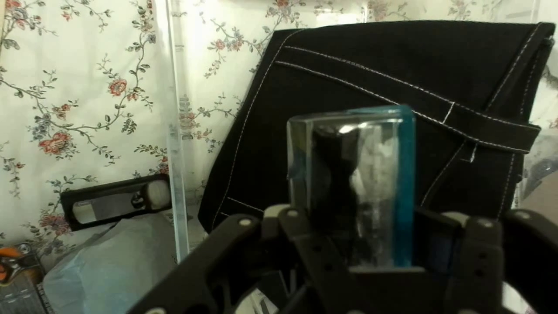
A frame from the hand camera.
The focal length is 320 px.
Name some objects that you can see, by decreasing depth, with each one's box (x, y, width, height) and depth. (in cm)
1. orange black tool: [0, 252, 37, 34]; 44.0 cm
2. light blue plastic bag: [44, 214, 132, 100]; 37.3 cm
3. black fabric bag: [198, 21, 357, 211]; 32.0 cm

